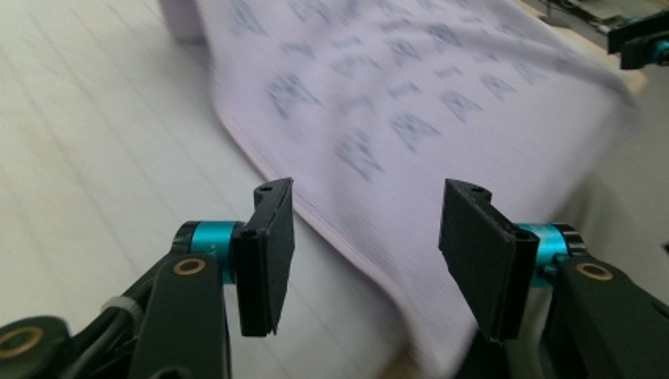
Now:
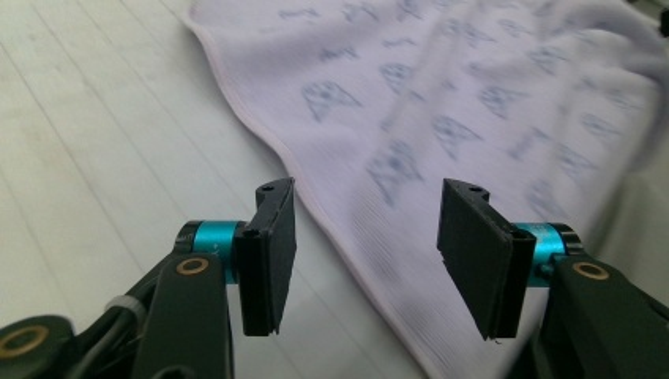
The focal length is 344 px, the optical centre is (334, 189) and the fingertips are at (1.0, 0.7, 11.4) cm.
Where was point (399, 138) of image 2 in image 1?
[360, 132]
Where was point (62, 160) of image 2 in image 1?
[54, 155]
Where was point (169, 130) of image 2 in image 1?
[156, 129]
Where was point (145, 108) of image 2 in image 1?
[134, 109]
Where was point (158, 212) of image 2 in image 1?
[144, 204]
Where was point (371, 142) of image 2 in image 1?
[334, 137]
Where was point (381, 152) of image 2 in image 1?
[344, 147]
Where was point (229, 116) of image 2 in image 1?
[212, 118]
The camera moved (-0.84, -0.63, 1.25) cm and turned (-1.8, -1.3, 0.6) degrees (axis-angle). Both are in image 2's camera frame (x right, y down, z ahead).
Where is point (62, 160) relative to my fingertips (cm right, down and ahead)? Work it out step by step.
Match in image 1: (54, 155)
Lens distortion: small, but the shift is too small to rely on once the turn is undone
Estimated depth ~ 12.5 cm
Right of the camera = (x - centre x) * depth / focal length = (62 - 334) * 12.5 / 344 = -9.9 cm
Down from the camera = (y - centre y) * depth / focal length = (160 - 189) * 12.5 / 344 = -1.1 cm
Offset = (right, down, depth) - fingertips = (-9.9, -1.1, 12.5) - (1.0, 0.7, 11.4) = (-10.9, -1.8, 1.1) cm
Between the fingers? no
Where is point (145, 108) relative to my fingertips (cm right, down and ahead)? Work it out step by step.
Match in image 1: (134, 109)
Lens distortion: small
Without the rotation = (134, 109) rotated by (1.8, 1.3, -0.6) degrees = (142, 101)
Parallax in y = 101 - 108 = -7 px, too small to triangulate
Estimated depth ~ 14.9 cm
Right of the camera = (x - centre x) * depth / focal length = (145 - 334) * 14.9 / 344 = -8.2 cm
Down from the camera = (y - centre y) * depth / focal length = (108 - 189) * 14.9 / 344 = -3.5 cm
Offset = (right, down, depth) - fingertips = (-8.2, -3.5, 14.9) - (1.0, 0.7, 11.4) = (-9.2, -4.2, 3.5) cm
Between the fingers? no
